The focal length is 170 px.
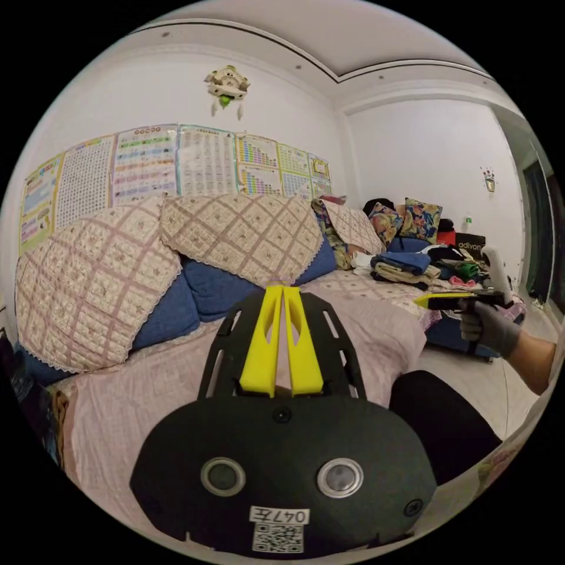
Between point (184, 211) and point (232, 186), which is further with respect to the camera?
point (232, 186)

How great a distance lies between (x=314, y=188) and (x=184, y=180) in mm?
2242

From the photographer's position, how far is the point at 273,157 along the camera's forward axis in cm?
207.0

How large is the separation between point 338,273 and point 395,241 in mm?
1950

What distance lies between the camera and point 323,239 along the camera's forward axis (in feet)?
6.027

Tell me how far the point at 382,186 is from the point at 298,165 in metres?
2.072

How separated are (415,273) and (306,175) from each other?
8.112 ft

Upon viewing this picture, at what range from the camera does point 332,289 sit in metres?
1.413

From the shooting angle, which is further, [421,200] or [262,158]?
[421,200]

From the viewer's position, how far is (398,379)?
1.689ft

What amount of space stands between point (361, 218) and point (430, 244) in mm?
1440

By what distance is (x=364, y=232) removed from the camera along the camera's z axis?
239.8 cm

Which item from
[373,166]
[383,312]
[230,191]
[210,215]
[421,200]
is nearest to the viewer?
[383,312]

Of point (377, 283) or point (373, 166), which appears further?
point (373, 166)

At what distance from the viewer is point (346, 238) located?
81.55 inches

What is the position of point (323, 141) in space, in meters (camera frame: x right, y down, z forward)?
(0.882, -3.212, 2.738)

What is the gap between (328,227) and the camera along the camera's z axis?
6.876 feet

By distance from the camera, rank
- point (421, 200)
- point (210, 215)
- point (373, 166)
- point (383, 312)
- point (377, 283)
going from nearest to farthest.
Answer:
point (383, 312) → point (210, 215) → point (377, 283) → point (421, 200) → point (373, 166)

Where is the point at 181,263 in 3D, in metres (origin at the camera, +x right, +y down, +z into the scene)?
(-0.718, -0.172, 1.029)

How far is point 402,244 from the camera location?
2.659 m

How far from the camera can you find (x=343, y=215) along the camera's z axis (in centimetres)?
217.3

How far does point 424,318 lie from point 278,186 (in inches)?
95.98

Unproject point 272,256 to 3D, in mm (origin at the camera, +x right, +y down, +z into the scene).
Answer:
(-89, -251, 1325)
